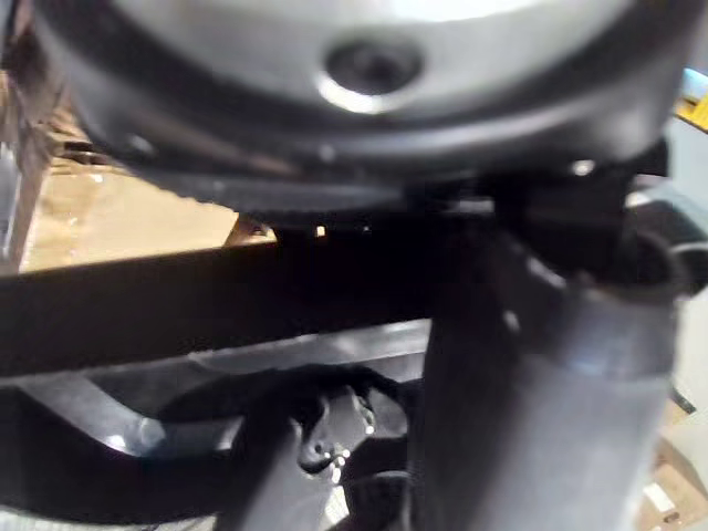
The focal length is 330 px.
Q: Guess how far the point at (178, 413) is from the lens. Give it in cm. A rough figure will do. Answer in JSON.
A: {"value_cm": 14}
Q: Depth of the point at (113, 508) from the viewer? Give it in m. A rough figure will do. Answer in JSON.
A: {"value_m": 0.12}
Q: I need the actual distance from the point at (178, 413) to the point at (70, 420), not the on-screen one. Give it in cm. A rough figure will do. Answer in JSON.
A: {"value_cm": 3}
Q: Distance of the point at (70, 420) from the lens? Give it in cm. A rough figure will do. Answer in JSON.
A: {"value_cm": 12}
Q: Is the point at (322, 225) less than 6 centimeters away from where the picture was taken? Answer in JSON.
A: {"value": false}
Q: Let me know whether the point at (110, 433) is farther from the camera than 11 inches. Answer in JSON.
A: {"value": false}
